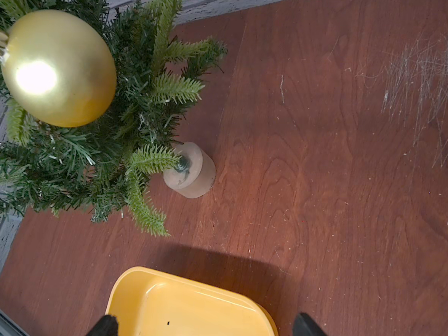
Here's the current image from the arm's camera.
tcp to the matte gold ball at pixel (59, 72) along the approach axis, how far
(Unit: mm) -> Estimated 74 millimeters.
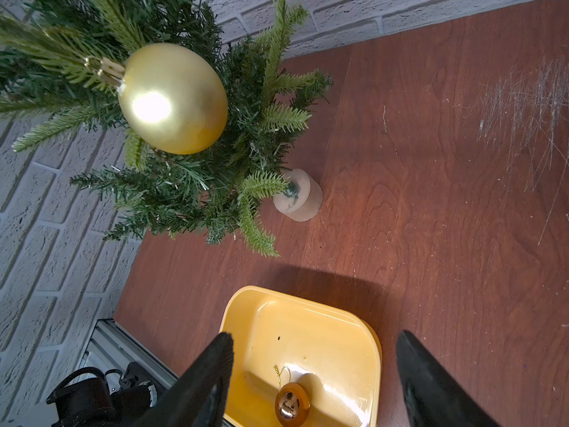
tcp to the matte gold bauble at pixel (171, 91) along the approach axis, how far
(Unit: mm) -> Estimated 74 millimeters.
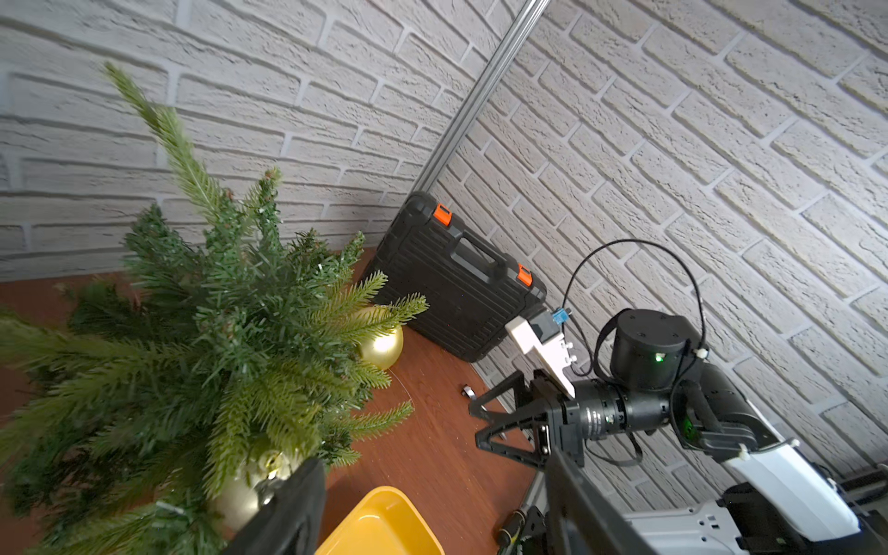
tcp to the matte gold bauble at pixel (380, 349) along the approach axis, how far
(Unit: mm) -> Estimated 157 millimeters.
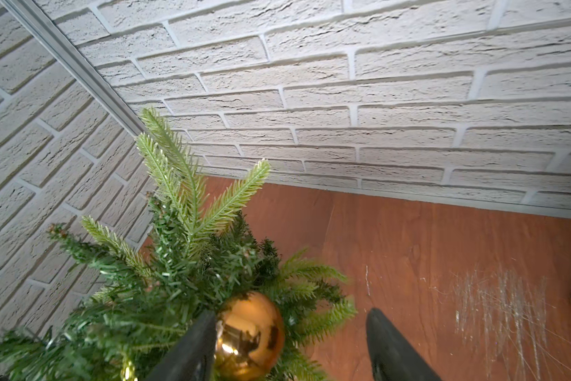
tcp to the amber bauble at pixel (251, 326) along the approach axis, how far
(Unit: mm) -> Estimated 28 millimeters.
